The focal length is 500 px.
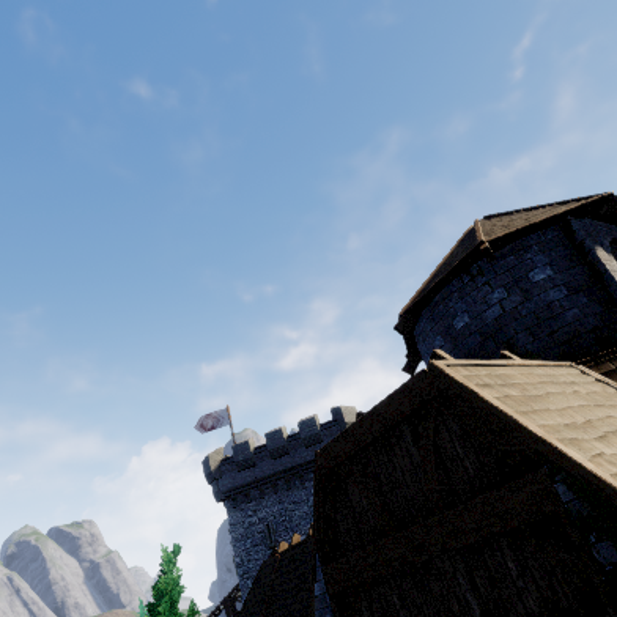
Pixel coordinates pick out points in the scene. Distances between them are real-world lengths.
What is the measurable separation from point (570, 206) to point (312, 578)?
8013 millimetres

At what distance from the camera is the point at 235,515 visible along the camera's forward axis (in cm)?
3483

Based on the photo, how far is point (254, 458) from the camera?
35527mm

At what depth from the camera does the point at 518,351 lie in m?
9.17

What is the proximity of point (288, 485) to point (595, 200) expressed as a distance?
29632 mm

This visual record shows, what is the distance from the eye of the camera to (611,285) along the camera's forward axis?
8.82 meters

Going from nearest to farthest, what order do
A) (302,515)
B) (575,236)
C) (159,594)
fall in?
(575,236) < (159,594) < (302,515)

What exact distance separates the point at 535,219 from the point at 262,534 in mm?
30202

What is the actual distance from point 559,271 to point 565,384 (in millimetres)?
3044

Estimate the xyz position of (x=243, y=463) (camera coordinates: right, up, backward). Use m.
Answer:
(-4.65, -10.87, -35.41)

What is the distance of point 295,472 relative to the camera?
3474cm

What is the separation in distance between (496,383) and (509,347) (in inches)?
127

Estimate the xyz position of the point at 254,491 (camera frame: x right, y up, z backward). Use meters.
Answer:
(-3.85, -12.77, -35.23)

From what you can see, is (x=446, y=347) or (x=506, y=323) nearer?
(x=506, y=323)

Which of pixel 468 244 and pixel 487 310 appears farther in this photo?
pixel 468 244

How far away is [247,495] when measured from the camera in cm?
3503

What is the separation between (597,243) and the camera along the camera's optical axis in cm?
941

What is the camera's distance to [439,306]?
35.1 ft

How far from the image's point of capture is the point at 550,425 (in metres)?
5.55

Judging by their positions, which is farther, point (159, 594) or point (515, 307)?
point (159, 594)

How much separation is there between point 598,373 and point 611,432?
223cm

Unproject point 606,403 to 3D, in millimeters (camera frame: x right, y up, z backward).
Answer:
(3857, -1233, -6708)

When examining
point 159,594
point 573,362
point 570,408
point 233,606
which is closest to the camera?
point 570,408
